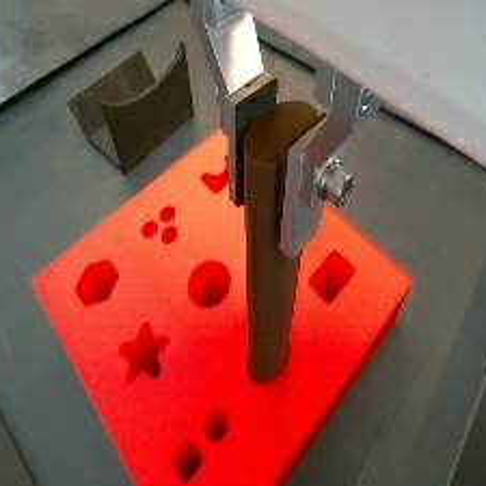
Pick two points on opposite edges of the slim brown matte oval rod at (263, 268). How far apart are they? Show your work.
Physical size: about 14.6 cm
Edges: (251, 376), (283, 103)
Size in pixels = sqrt((283 - 251)^2 + (376 - 103)^2) = 275 px
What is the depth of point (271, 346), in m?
0.21
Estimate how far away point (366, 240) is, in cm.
29.5
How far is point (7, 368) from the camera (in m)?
0.31
